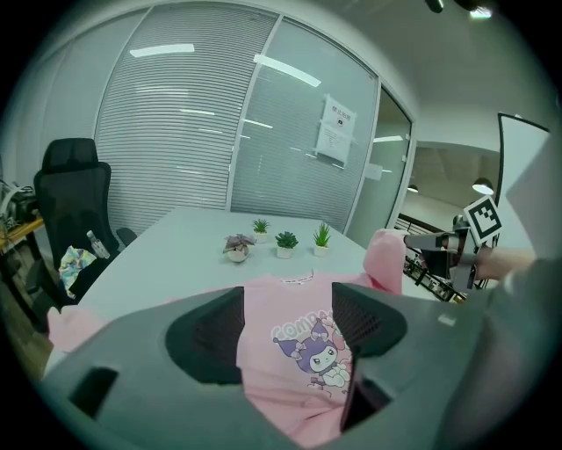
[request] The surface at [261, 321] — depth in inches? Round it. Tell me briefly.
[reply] Around 8 inches.
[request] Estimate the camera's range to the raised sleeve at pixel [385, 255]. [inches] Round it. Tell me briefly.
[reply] It's roughly 10 inches from the lens.
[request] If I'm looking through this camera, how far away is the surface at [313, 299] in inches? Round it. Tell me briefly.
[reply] The depth is 11 inches.
